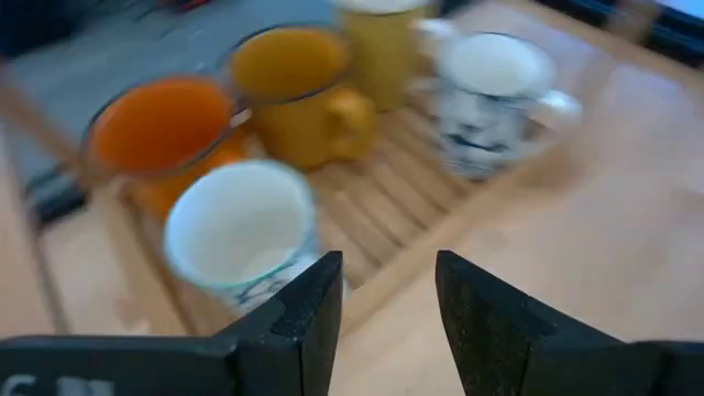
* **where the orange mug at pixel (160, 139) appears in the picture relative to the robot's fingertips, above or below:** Above
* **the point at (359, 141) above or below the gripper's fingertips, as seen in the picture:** Above
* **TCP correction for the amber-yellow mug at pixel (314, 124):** 4.5 cm left; 1.4 cm up
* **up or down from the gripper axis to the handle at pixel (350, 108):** Up
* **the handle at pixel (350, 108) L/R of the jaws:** Left
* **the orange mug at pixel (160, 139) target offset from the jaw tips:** 17.6 cm left; 0.3 cm up; 20.3 cm forward
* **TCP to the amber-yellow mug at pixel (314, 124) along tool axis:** 20.6 cm
